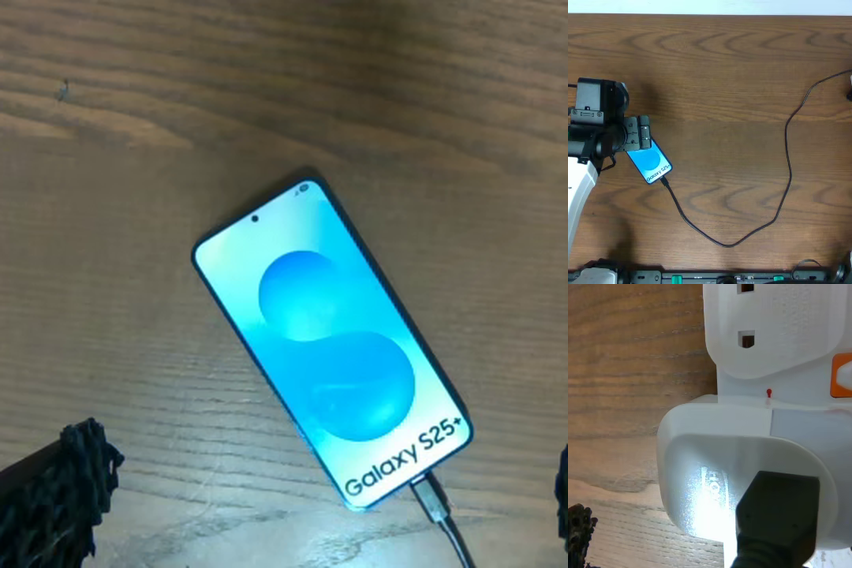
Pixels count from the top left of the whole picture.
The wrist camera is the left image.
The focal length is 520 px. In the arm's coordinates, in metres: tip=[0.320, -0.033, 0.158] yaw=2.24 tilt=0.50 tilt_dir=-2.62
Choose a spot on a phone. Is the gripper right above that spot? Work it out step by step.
Phone: pixel (332, 355)
Where the gripper would land: (307, 366)
Gap right in the image ≈ 0.012 m
Gap up in the image ≈ 0.004 m
Image right, in the arm's axes = (cos(yaw), sin(yaw)) = (cos(2.24), sin(2.24)) = (-0.620, 0.784)
Image up, in the arm's axes = (-sin(yaw), cos(yaw)) = (-0.784, -0.620)
Move = gap right * image right + gap up * image up = 0.012 * (-0.620, 0.784) + 0.004 * (-0.784, -0.620) = (-0.011, 0.007) m
Goal = tip + move = (0.320, -0.033) + (-0.011, 0.007) = (0.309, -0.026) m
Distance to move = sqrt((-0.011)^2 + 0.007^2) = 0.013 m
Lined up (within 0.02 m)? 0.013 < 0.02, so yes
